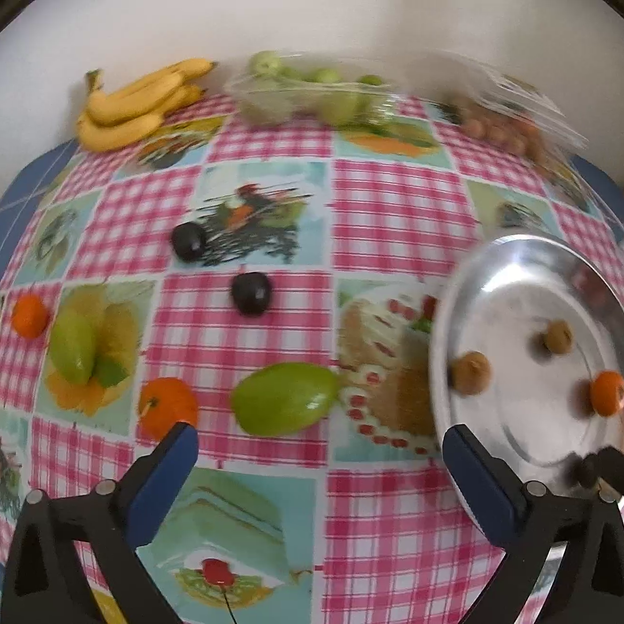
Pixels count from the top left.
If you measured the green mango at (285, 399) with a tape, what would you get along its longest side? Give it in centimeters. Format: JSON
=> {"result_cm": 5.7}
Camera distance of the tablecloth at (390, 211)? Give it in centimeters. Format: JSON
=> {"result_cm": 21.4}
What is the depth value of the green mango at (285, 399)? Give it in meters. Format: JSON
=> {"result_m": 0.140}
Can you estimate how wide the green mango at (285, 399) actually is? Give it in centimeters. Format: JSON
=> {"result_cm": 3.6}
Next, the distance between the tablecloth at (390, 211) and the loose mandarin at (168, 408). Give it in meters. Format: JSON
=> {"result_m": 0.208}
